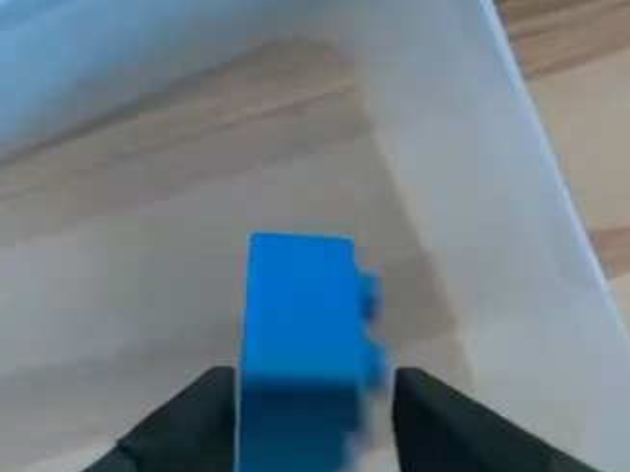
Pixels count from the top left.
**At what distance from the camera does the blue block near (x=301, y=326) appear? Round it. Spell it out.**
Ten centimetres.

